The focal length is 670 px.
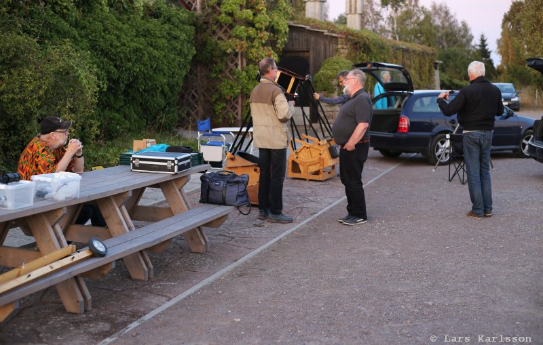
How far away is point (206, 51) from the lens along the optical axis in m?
19.6

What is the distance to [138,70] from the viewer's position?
14.6 meters

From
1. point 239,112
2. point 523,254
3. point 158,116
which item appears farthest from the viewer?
point 239,112

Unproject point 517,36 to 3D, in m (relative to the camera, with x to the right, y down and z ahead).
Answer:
(19.34, -10.72, 53.03)

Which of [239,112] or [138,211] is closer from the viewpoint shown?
[138,211]

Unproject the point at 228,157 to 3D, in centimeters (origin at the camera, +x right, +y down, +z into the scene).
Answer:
(-62, -22, 972)

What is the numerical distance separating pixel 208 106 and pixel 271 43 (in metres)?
3.18

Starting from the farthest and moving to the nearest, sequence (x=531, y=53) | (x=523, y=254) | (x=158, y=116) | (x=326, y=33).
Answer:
(x=531, y=53) → (x=326, y=33) → (x=158, y=116) → (x=523, y=254)

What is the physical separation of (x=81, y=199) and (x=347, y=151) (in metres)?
3.96

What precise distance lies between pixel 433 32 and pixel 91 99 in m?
64.2

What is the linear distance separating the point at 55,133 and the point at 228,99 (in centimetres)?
1399

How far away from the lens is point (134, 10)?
637 inches

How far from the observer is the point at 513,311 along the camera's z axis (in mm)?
5117

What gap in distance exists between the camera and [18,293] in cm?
421

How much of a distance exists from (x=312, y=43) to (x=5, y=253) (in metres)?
19.7

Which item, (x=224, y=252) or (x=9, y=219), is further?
(x=224, y=252)

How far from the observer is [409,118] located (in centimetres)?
1402

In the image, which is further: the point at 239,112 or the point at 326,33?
the point at 326,33

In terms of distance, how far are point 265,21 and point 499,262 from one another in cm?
1432

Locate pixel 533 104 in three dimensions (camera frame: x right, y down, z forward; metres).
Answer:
(16.20, -4.20, 41.78)

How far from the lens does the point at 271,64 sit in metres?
8.29

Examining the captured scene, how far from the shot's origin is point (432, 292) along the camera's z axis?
561cm

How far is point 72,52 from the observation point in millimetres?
11594
